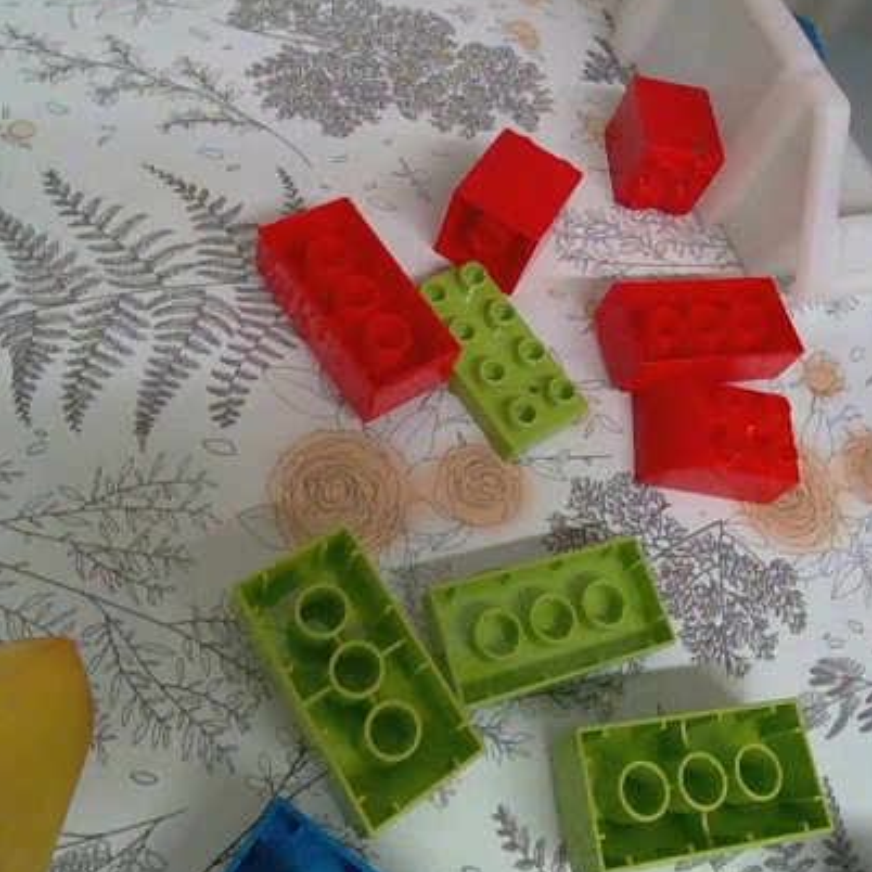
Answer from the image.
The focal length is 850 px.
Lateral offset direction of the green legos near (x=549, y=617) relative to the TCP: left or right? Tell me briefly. Right for the green legos near (x=549, y=617).
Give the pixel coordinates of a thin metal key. No thin metal key in view, so I can't say.
